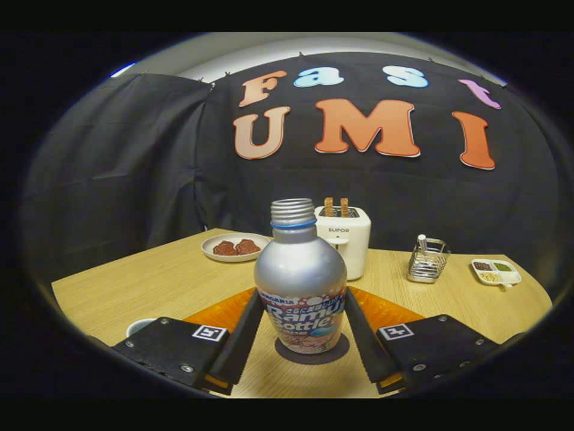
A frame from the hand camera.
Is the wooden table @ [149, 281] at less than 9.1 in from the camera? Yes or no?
No.
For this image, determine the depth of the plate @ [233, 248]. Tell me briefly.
Looks like 23.0 in.
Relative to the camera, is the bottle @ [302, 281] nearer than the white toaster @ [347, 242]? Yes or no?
Yes.
